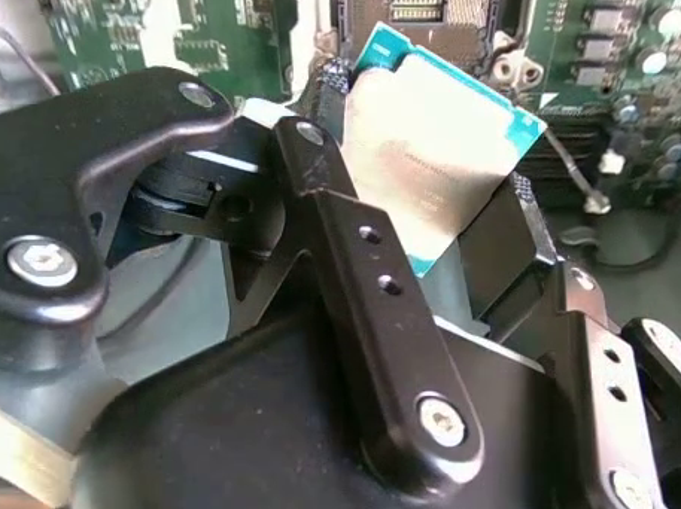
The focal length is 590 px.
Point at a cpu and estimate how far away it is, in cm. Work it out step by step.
Position in the image: (443, 122)
Endpoints: (350, 92), (485, 202)
Apparent size = √((485 - 350)² + (202 - 92)²) = 174 px
Actual size ≈ 4.9 cm
Distance = focal length · actual size / apparent size = 590 · 4.9 / 174 = 16.6 cm
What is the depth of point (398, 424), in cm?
7.0
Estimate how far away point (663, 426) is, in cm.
12.5
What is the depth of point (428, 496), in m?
0.07
